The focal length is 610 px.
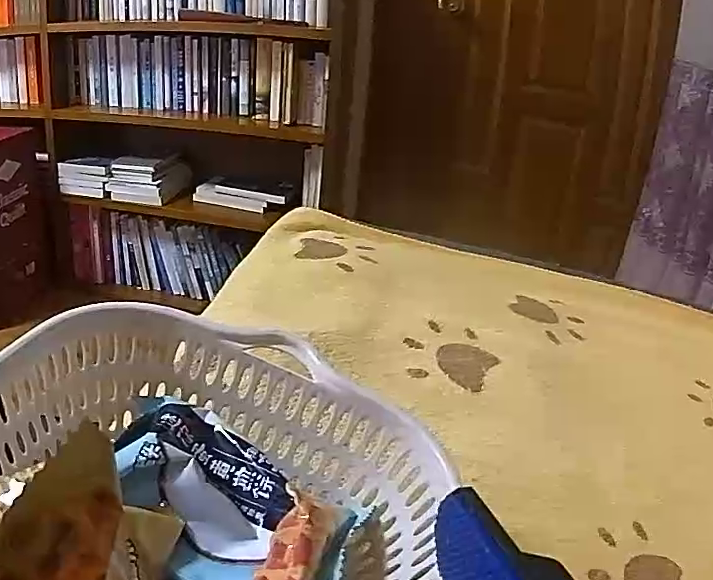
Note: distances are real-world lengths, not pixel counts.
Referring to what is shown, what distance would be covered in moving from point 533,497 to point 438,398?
0.259 ft

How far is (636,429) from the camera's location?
1.151 ft

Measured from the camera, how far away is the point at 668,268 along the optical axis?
1362mm

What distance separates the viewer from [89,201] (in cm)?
162.5

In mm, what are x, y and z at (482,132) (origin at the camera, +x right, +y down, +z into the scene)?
(362, -427, 1635)

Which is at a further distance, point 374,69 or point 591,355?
point 374,69

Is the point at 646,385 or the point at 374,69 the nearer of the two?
the point at 646,385

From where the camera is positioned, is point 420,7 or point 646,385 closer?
point 646,385

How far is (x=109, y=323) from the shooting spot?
0.706ft

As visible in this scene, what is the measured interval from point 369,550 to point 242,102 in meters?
1.464

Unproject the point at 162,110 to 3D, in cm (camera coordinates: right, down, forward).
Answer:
(-50.7, -49.5, 155.8)

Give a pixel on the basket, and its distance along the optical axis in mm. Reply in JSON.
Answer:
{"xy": [391, 465], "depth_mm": 222}

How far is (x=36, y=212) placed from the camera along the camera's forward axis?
63.13 inches

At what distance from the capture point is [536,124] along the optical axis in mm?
1599

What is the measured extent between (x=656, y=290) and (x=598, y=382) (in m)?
1.186

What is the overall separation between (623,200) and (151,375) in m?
1.675

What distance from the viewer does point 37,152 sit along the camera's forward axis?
1558 mm

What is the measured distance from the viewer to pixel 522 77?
5.083 feet
